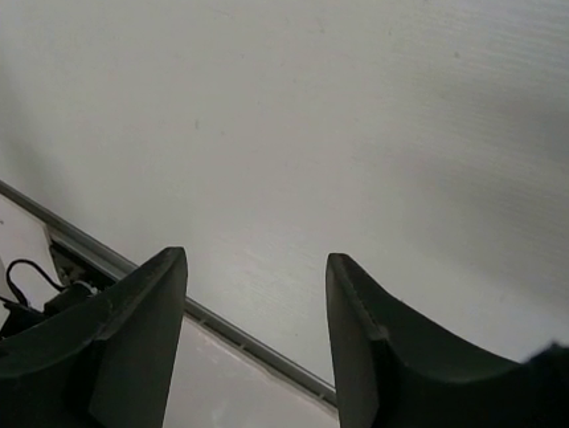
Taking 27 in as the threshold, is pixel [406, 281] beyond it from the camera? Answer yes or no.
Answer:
no
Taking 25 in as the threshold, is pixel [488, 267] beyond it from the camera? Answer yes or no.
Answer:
no
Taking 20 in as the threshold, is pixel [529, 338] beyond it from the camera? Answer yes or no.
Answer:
no
